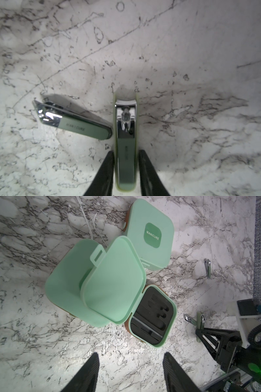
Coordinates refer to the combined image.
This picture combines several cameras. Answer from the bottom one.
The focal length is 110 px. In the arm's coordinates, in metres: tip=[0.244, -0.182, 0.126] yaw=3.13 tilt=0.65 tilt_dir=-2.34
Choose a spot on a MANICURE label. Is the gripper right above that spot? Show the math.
MANICURE label: pixel (150, 233)
Going straight down, the gripper lands at: (99, 325)
Offset right in the picture ≈ 0.091 m
Offset up in the picture ≈ 0.162 m
Picture right, in the arm's axes = (cos(yaw), sin(yaw)) = (cos(3.13), sin(3.13)) = (-1.000, 0.012)
Picture up, in the arm's axes = (-sin(yaw), cos(yaw)) = (-0.012, -1.000)
Move = offset right × picture right + offset up × picture up = 0.091 × (-1.000, 0.012) + 0.162 × (-0.012, -1.000) = (-0.093, -0.161) m
Target = tip + move = (0.244, -0.182) + (-0.093, -0.161) = (0.151, -0.343) m
Length of the move = √((-0.093)² + (-0.161)²) = 0.186 m
Lined up (within 0.02 m)? 0.186 ≥ 0.02, so no
